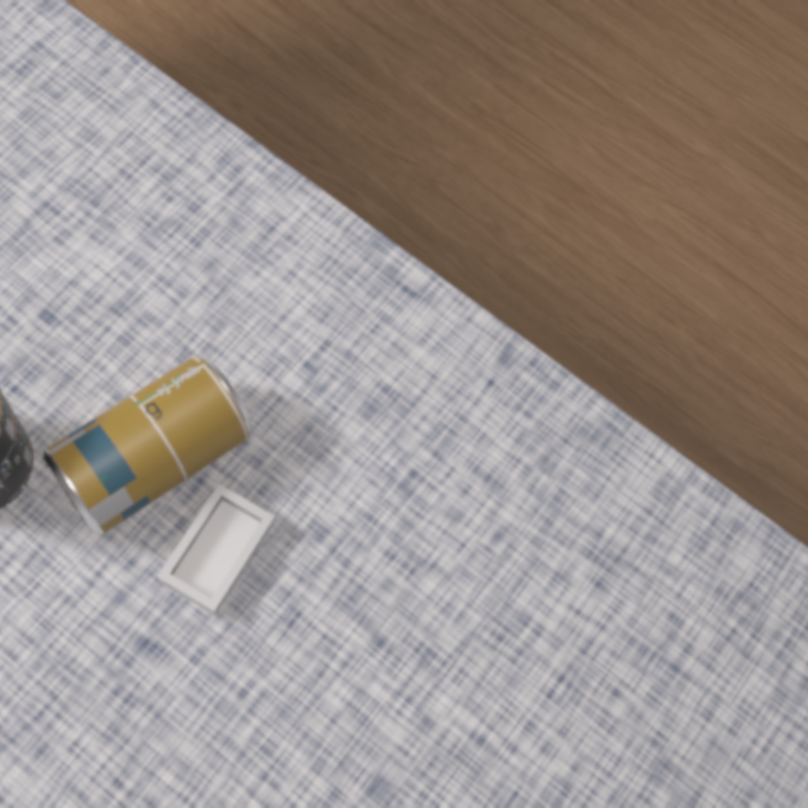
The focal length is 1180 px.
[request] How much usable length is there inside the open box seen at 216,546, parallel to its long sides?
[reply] 6.1 cm
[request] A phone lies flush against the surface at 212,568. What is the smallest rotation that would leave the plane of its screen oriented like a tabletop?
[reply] 0 degrees
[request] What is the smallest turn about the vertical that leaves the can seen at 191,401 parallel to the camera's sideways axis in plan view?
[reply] 37 degrees
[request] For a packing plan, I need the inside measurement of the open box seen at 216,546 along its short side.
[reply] 3.2 cm
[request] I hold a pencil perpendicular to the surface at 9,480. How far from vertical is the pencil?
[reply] 90 degrees
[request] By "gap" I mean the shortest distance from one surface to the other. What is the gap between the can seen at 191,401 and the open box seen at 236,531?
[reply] 1.4 cm
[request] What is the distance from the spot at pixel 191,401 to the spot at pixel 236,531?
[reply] 9.6 cm
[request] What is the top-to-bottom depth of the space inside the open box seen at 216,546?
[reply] 1.3 cm
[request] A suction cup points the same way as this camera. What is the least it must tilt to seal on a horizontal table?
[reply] 21 degrees
